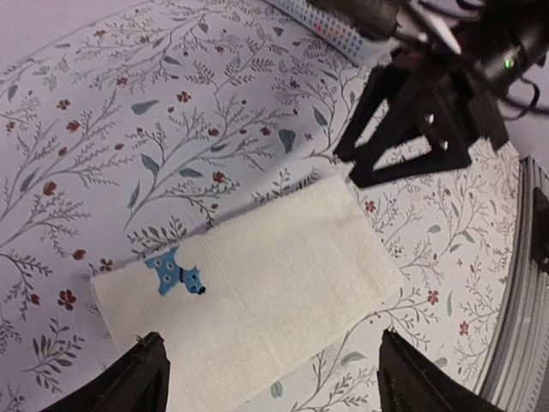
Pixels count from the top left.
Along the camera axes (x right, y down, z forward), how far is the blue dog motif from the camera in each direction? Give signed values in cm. [-7.7, 5.4, 20.7]
